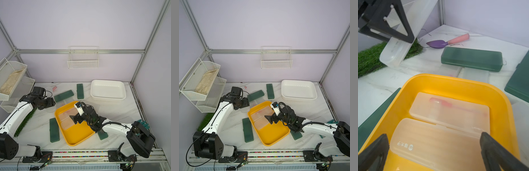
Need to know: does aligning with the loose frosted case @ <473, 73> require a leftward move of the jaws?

No

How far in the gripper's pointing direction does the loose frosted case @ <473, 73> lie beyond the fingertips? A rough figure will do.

Around 244 millimetres

